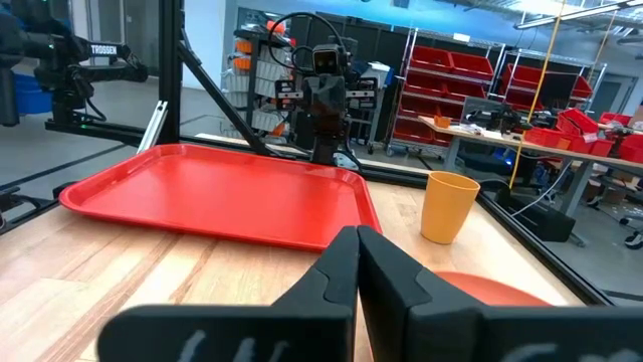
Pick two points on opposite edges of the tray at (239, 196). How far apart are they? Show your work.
Real size ≈ 43.3 cm
Edge pixels: (98, 174), (377, 218)
Apparent size = √((377 − 98)² + (218 − 174)²) = 282 px
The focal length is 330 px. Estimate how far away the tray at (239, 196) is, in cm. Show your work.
Depth = focal length × real size / apparent size = 330 × 43.3 / 282 = 50.7 cm
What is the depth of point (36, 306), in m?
0.280
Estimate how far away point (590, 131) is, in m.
2.320
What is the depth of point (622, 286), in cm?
210.6
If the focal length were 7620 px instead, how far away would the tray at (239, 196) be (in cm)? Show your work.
Depth = focal length × real size / apparent size = 7620 × 43.3 / 282 = 1170.0 cm
